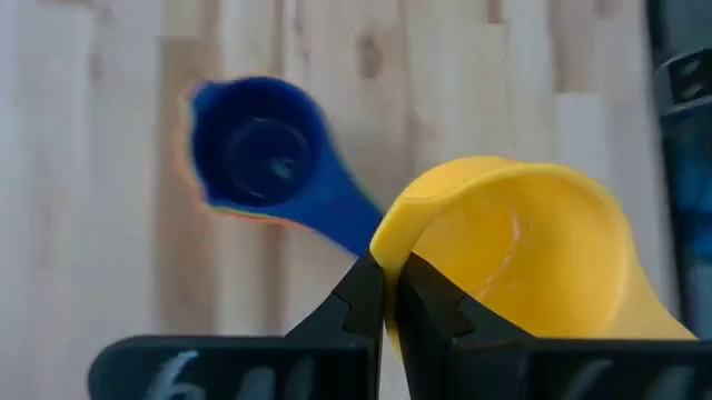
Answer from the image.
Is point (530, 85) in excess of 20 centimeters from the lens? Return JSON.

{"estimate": true}

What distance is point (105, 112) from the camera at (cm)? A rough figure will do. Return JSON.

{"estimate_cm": 24}

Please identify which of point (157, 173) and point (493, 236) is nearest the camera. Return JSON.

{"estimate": "point (493, 236)"}

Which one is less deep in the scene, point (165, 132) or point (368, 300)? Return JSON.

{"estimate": "point (368, 300)"}

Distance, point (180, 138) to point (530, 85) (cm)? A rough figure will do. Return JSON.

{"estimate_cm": 28}

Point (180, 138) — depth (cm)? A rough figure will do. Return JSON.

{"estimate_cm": 25}

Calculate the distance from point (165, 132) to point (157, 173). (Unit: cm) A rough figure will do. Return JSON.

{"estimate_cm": 3}

